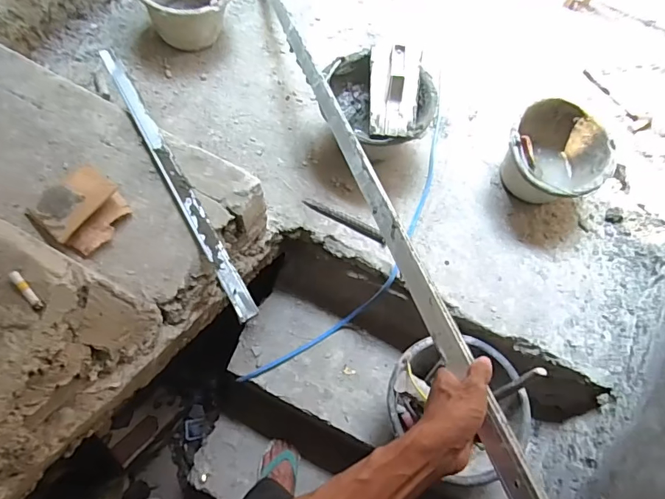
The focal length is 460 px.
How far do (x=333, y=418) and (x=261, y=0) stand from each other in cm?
114.7

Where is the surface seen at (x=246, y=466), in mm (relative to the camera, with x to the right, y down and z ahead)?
(-229, 577, 1213)

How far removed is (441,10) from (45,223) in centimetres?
121.7

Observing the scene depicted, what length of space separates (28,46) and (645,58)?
5.430ft

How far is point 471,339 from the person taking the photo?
100.6 centimetres

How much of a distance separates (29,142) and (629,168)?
1.328 metres

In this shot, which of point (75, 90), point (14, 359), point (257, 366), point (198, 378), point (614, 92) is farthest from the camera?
point (198, 378)

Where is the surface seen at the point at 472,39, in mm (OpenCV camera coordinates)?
(404, -609, 1320)

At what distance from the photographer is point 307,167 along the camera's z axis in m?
1.104

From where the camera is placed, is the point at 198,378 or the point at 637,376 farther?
the point at 198,378

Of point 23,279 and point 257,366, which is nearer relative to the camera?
point 23,279

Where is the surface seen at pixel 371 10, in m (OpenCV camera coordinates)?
(0.111, -0.684, 1.305)

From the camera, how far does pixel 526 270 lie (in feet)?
3.484

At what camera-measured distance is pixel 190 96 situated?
1167 mm

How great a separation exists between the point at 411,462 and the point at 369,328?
79.9cm

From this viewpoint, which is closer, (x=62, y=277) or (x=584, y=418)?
(x=62, y=277)

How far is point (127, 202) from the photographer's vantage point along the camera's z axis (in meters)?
0.753

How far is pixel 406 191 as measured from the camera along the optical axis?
1104 millimetres

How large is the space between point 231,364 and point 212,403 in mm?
395

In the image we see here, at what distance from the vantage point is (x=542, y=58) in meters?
1.311

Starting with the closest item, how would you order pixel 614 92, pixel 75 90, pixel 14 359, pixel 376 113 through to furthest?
pixel 14 359 → pixel 75 90 → pixel 376 113 → pixel 614 92

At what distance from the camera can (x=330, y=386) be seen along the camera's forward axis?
1.132 m

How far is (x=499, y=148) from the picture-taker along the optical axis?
3.800 ft
